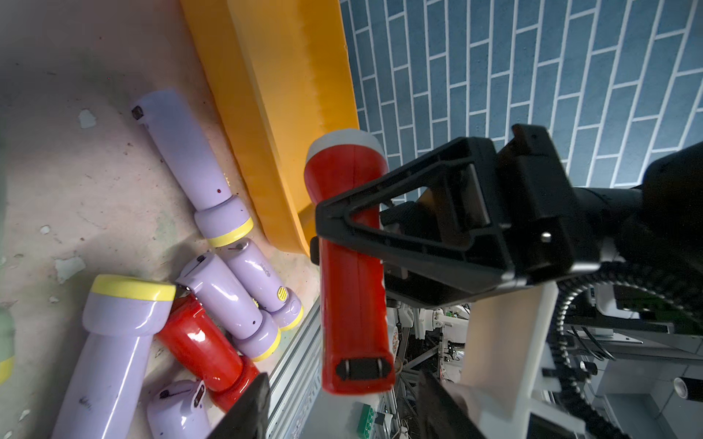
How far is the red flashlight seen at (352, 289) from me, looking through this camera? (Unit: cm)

10.4 cm.

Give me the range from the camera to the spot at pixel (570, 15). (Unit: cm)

43.8 cm.

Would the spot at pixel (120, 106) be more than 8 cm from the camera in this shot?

Yes.

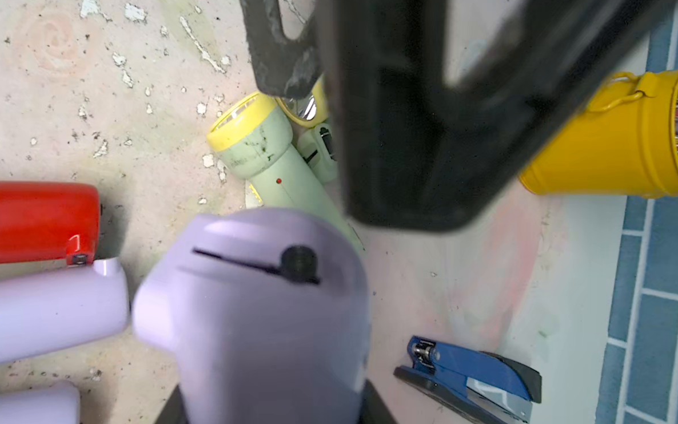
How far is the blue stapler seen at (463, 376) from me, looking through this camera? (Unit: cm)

34.5 cm.

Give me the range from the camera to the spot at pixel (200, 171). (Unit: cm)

23.6 cm.

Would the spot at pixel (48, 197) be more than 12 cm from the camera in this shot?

Yes.

